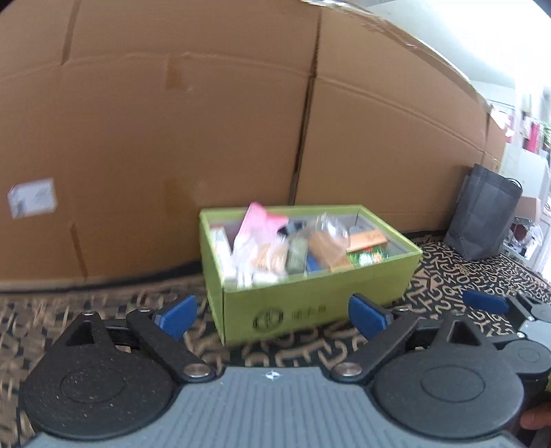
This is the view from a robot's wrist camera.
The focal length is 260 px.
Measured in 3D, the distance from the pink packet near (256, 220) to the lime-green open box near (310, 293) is 5.3 inches.
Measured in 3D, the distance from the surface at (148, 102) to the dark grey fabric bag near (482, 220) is 29.4 inches.
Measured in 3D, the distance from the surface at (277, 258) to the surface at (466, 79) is 27.0 inches.
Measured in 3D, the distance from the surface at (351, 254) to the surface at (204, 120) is 10.6 inches.
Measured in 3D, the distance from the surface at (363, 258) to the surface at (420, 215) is 14.0 inches.
